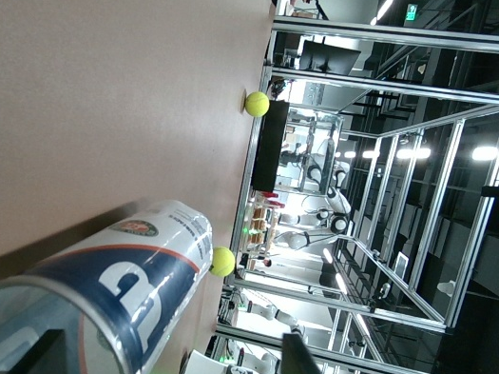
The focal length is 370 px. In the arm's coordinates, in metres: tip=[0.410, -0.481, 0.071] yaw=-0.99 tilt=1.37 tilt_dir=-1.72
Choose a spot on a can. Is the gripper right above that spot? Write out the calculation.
Can: pixel (128, 286)
Where the gripper would land: (33, 317)
Error right in the image ≈ 0.013 m
Error up in the image ≈ 0.026 m
Image right, in the arm's axes = (cos(yaw), sin(yaw)) = (cos(-0.99), sin(-0.99)) = (0.549, -0.836)
Image up, in the arm's axes = (-sin(yaw), cos(yaw)) = (0.836, 0.549)
Move = error right × image right + error up × image up = 0.013 × (0.549, -0.836) + 0.026 × (0.836, 0.549) = (0.029, 0.003) m
Target = tip + move = (0.410, -0.481) + (0.029, 0.003) = (0.439, -0.478) m
Length of the move = √(0.029² + 0.003²) = 0.029 m
Lined up (within 0.02 m)? 0.029 ≥ 0.02, so no
